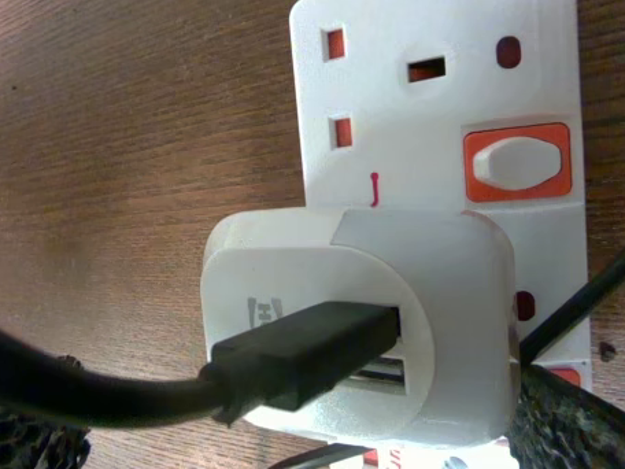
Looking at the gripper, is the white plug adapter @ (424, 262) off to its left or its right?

right

